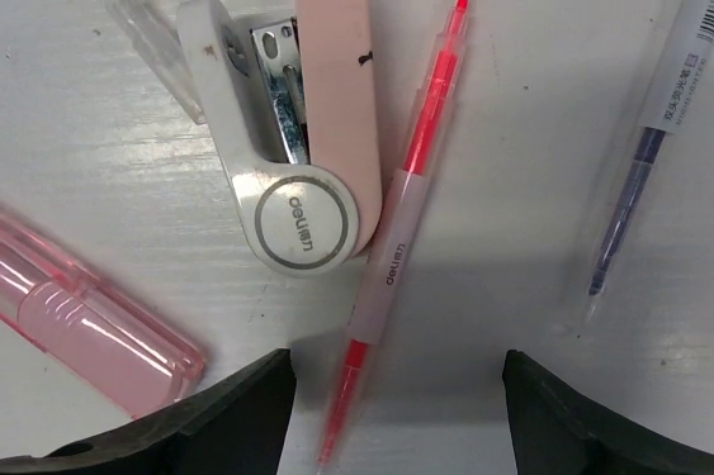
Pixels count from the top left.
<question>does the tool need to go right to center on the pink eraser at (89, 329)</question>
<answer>No</answer>
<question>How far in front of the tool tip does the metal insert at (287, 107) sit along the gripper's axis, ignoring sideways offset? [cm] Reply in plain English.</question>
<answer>2.4cm ahead.</answer>
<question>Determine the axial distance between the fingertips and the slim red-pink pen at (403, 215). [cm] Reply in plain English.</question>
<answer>The slim red-pink pen at (403, 215) is 2.2cm ahead.</answer>
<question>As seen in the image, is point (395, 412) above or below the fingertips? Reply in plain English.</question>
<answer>Point (395, 412) appears below the fingertips in the image.</answer>
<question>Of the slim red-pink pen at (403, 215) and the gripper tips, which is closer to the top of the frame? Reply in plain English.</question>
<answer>The slim red-pink pen at (403, 215) is nearer the top of the frame than the gripper tips.</answer>
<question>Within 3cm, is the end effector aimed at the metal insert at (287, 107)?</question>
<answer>No</answer>
